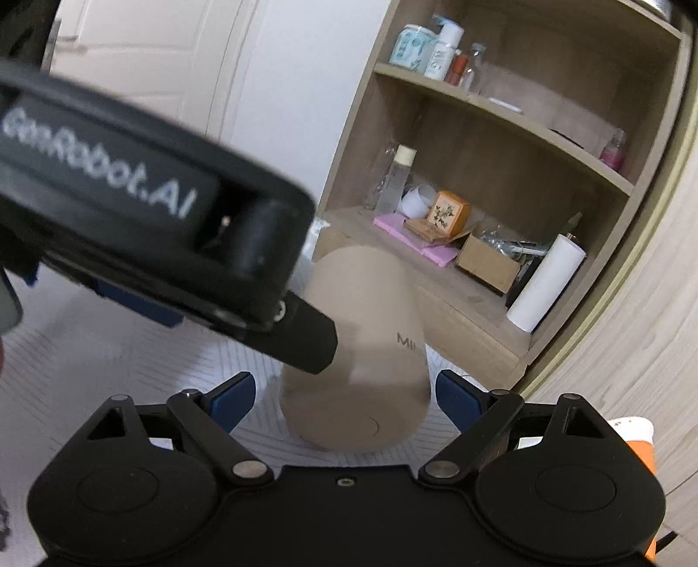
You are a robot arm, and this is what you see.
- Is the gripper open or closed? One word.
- Open
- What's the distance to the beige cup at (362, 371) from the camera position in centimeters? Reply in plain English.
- The beige cup at (362, 371) sits about 10.6 centimeters away.
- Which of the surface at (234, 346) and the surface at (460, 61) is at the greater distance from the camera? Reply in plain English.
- The surface at (460, 61) is more distant.
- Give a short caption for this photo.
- Robot gripper near a beige object and wooden shelves
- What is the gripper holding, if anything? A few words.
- Nothing yet
